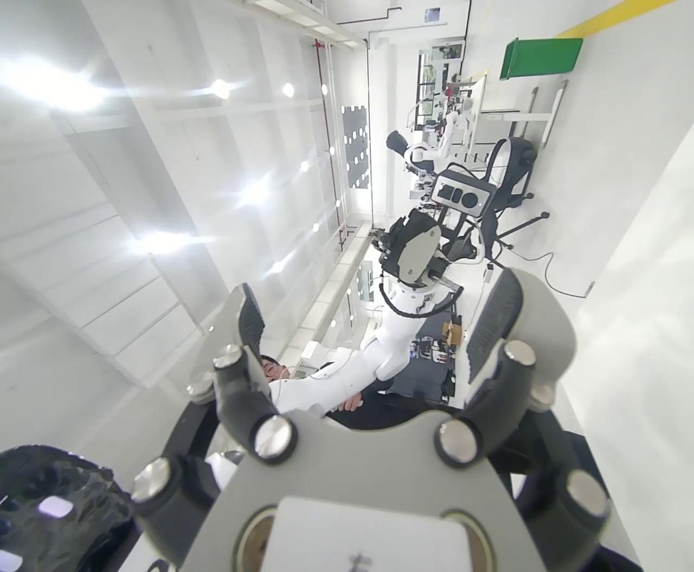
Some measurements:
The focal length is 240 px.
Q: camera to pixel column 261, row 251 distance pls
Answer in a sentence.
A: Looking through the camera, pixel column 261, row 251 is about 453 cm away.
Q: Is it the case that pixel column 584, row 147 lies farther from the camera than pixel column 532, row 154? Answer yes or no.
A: no
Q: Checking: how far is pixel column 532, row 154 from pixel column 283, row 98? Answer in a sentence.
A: As the crow flies, pixel column 532, row 154 to pixel column 283, row 98 is 428 cm.
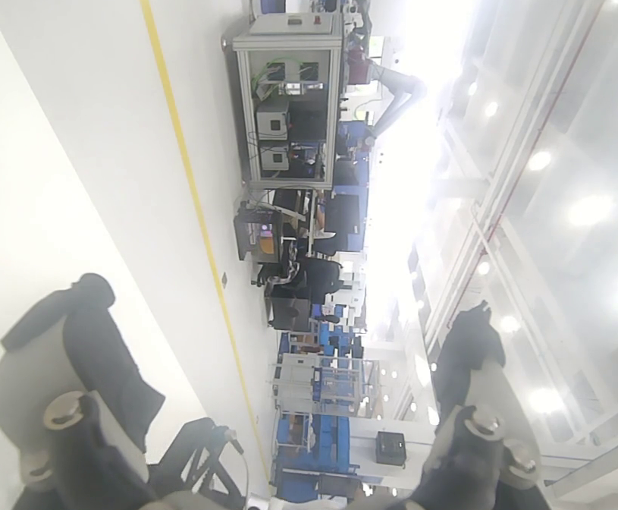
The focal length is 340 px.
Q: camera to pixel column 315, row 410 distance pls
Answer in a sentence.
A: Looking through the camera, pixel column 315, row 410 is about 563 cm away.
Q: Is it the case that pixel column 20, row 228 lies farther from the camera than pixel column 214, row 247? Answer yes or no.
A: no
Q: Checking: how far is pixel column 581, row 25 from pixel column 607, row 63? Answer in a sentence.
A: As the crow flies, pixel column 581, row 25 to pixel column 607, row 63 is 98 cm.
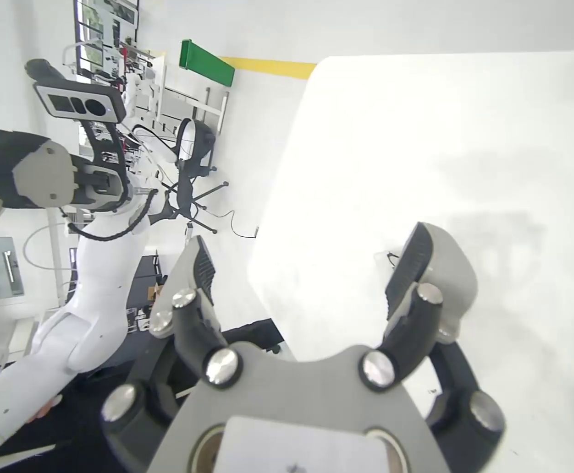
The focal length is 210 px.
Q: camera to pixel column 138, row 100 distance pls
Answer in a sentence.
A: Looking through the camera, pixel column 138, row 100 is about 231 cm away.
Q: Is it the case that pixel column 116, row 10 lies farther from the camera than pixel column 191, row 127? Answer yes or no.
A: yes
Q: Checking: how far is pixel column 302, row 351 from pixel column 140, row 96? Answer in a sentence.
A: As the crow flies, pixel column 302, row 351 to pixel column 140, row 96 is 303 cm.
